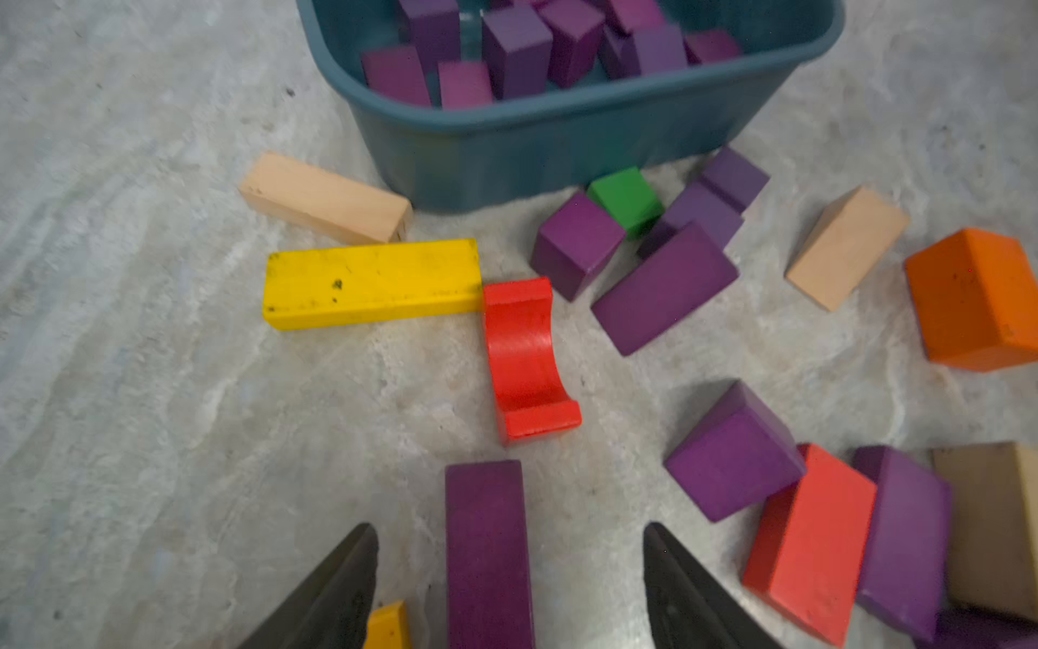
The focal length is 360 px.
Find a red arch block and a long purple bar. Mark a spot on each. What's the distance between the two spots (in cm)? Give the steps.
Red arch block: at (525, 360), depth ≈ 15.0 cm
Long purple bar: at (487, 561), depth ≈ 12.3 cm
Difference in the image plane ≈ 6.3 cm
Depth difference = 15.0 - 12.3 = 2.7 cm
Total distance = sqrt(difference in the image plane^2 + depth difference^2) = sqrt(6.3^2 + 2.7^2) = 6.9 cm
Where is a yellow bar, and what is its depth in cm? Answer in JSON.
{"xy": [371, 284], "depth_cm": 15.4}
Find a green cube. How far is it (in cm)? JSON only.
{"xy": [626, 199], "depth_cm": 18.3}
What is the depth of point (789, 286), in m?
0.192
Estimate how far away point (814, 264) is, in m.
0.190
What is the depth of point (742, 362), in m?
0.174
